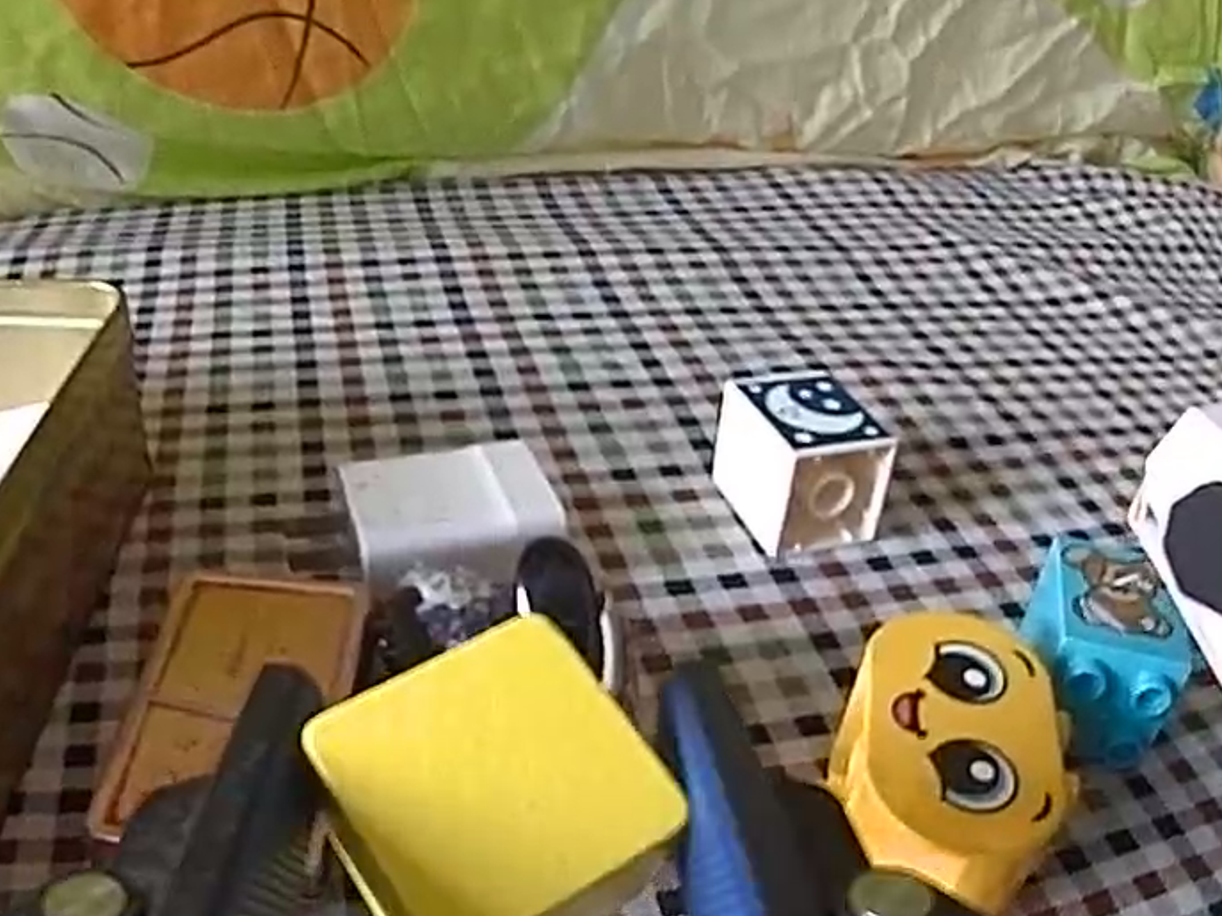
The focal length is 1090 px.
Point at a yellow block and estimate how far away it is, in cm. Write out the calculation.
Location: (502, 804)
Edges: (350, 877), (629, 722)
Span in the image = √((629 - 350)² + (877 - 722)²) = 319 px
Real span ≈ 3.1 cm
Depth = focal length × real span / span in the image = 1090 × 3.1 / 319 = 10.6 cm
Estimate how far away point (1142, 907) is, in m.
0.168
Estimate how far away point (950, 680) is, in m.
0.184
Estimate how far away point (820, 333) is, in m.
0.375
